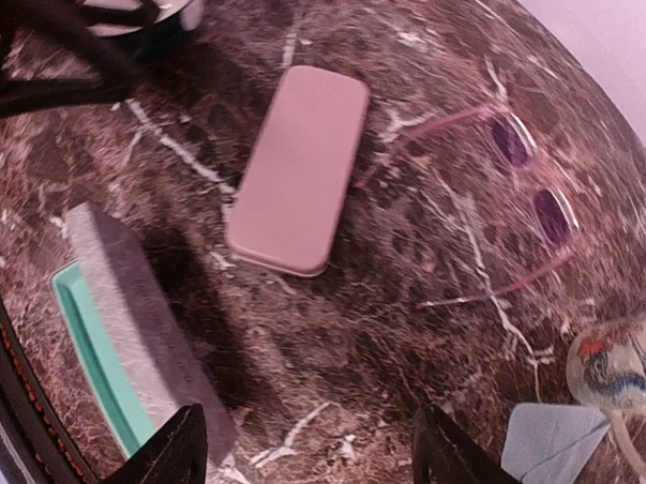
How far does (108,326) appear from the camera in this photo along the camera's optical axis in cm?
15.6

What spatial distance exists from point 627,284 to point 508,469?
234 millimetres

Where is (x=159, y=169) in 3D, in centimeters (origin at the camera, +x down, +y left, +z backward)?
(-5.7, 12.9, -26.7)

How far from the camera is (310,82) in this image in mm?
270

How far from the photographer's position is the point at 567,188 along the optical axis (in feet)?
1.046

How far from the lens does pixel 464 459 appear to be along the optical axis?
2.54 inches

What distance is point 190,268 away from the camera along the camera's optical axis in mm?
251

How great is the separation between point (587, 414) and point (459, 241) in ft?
0.706

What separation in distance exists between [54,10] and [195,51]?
0.240 meters

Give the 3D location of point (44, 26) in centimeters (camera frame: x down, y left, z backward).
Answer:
(-7.5, 9.6, -8.6)

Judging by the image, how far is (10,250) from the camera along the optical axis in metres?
0.231

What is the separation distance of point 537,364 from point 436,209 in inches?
6.33

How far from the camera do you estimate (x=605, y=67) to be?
0.376 meters

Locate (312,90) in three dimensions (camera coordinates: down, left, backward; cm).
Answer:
(-11.7, 0.8, -26.8)

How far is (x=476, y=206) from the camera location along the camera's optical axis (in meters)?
0.296

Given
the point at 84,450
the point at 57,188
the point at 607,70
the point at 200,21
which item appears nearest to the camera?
the point at 84,450

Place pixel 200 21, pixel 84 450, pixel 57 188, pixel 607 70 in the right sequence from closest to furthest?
1. pixel 84 450
2. pixel 57 188
3. pixel 200 21
4. pixel 607 70

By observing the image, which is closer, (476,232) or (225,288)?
(225,288)

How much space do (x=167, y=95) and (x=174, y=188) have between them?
0.093m

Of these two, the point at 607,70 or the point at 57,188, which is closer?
the point at 57,188

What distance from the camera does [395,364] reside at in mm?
252

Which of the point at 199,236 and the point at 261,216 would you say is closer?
the point at 261,216
